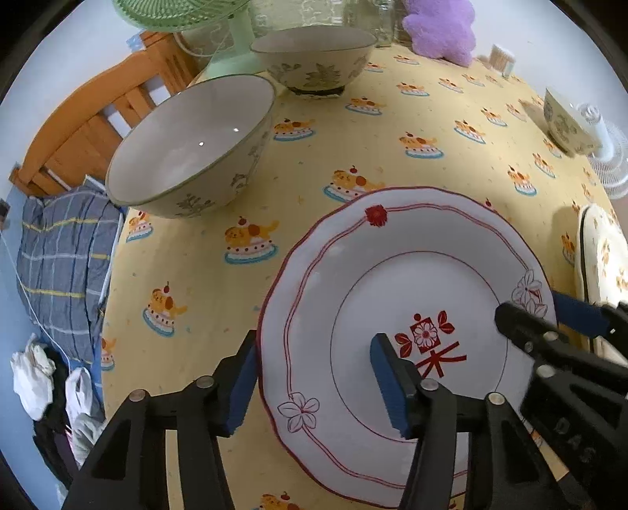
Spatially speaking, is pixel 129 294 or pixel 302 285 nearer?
pixel 302 285

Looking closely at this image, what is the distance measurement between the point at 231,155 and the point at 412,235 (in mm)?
103

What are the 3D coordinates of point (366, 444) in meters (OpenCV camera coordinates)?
(0.025, 0.085, 0.096)

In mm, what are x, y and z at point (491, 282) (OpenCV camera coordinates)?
(107, 5, 119)

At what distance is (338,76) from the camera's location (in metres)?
0.164

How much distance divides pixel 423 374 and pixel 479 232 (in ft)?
0.287

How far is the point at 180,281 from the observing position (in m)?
0.152

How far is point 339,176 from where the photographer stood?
6.69 inches

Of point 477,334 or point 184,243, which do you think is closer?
point 477,334

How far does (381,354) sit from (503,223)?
0.355ft

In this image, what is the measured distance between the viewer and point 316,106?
203mm

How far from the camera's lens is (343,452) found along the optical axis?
8.9 cm

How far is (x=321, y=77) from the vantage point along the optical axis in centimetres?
16.3

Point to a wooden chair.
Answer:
(98, 114)

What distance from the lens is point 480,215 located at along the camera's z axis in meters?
0.116

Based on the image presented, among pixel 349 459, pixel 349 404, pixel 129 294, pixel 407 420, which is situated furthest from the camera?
pixel 129 294

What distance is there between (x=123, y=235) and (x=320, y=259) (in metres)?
0.191

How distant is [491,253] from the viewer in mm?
116
